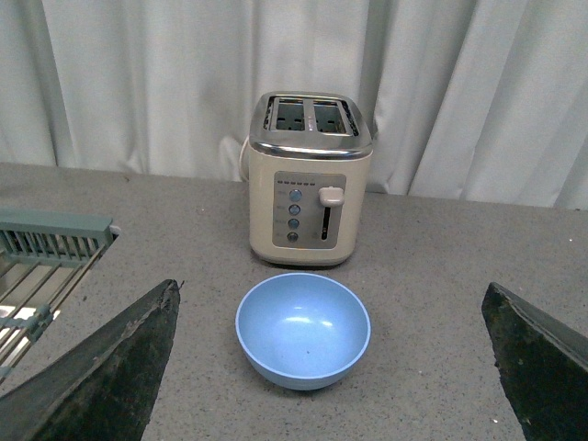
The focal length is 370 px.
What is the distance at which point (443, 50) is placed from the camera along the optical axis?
1.924 ft

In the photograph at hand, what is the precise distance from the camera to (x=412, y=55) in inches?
22.35

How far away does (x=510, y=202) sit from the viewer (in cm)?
71.4

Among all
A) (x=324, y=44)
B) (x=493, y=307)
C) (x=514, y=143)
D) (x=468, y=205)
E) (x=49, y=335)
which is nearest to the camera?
(x=493, y=307)

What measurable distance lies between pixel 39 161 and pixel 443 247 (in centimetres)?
79.6

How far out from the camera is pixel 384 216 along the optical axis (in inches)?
25.90

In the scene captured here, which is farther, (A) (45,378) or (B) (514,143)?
(B) (514,143)

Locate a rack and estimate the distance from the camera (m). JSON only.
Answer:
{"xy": [55, 231], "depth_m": 0.574}

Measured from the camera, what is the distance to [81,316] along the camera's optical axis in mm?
430

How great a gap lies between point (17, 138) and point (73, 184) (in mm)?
153

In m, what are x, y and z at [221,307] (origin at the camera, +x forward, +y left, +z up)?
(0.454, 0.089, -0.101)

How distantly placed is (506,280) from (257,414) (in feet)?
1.310

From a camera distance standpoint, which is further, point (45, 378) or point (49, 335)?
point (49, 335)

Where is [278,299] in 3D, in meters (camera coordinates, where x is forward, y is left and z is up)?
(0.428, 0.017, -0.086)

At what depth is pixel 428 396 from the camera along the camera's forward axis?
0.366 metres

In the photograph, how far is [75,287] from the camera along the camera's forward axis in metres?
0.520

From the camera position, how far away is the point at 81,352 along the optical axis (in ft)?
0.229

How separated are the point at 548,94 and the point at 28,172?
966 millimetres
